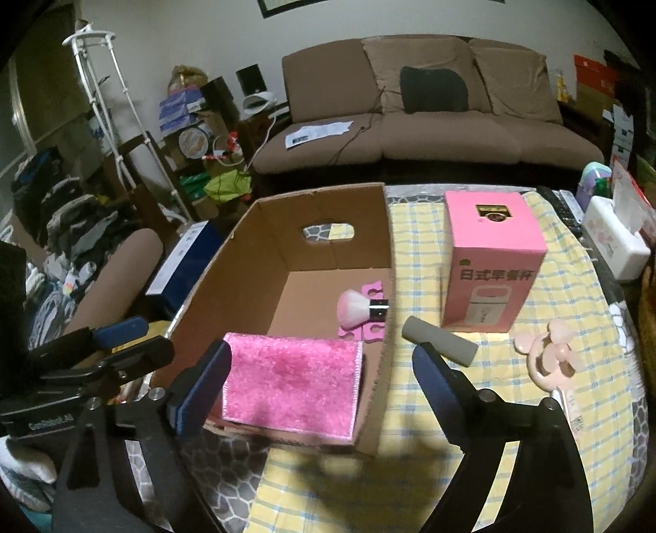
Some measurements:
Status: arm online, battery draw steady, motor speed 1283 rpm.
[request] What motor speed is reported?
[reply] 1283 rpm
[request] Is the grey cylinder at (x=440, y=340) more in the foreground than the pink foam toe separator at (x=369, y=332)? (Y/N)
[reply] Y
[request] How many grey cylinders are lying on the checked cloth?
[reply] There is one grey cylinder on the cloth.
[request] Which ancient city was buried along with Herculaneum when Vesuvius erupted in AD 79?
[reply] Pompeii
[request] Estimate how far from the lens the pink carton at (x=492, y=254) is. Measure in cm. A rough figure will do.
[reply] The camera is 19 cm from the pink carton at (x=492, y=254).
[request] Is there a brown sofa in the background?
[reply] Yes, there is.
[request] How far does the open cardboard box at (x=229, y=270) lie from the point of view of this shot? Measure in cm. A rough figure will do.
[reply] 29 cm, roughly.
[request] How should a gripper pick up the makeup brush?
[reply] Grip the handle, not the bristles.
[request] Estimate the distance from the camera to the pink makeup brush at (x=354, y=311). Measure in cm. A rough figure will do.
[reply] That's 31 cm.
